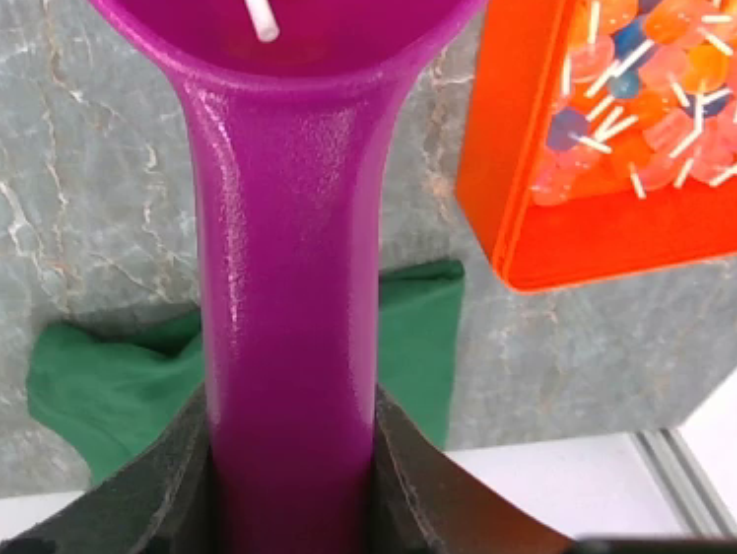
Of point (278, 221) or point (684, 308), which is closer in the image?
point (278, 221)

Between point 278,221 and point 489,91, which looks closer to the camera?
point 278,221

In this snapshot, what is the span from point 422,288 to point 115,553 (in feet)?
1.153

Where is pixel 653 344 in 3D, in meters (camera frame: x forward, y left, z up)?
(0.569, -0.203, -0.048)

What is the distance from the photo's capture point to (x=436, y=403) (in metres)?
0.505

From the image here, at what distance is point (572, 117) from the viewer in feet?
1.202

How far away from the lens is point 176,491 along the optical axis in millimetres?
89

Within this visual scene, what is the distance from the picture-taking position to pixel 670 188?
1.391 feet

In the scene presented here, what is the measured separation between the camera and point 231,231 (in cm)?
9.5

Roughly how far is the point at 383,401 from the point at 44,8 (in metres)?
0.211

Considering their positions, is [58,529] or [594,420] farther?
[594,420]

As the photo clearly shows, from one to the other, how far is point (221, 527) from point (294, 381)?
0.023 meters

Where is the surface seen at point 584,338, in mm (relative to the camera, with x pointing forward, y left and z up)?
(537, -145, -42)

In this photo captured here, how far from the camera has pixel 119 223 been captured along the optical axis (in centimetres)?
34.5

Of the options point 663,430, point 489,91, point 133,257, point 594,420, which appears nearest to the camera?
point 489,91

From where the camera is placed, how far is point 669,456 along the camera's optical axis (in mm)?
704

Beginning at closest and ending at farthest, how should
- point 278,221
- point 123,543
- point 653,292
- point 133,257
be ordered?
point 123,543
point 278,221
point 133,257
point 653,292

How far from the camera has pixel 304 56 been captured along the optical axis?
93mm

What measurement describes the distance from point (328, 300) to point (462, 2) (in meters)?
0.039

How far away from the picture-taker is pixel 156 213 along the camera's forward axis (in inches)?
13.63

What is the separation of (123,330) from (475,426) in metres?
0.296

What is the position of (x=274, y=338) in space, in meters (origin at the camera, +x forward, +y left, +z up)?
(0.100, 0.012, -0.008)
